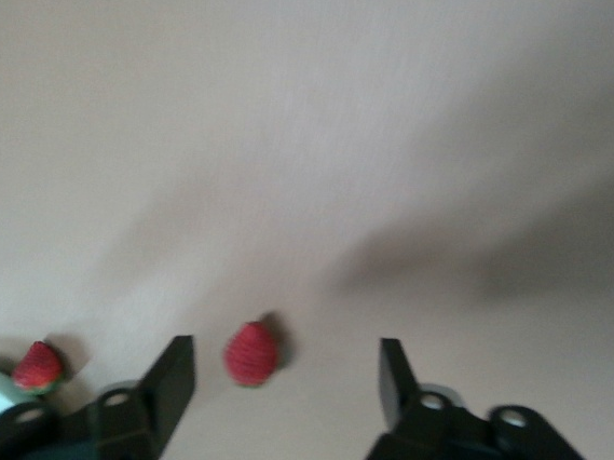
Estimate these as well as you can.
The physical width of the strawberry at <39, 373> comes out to 3 cm.
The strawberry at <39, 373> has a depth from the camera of 31 cm.
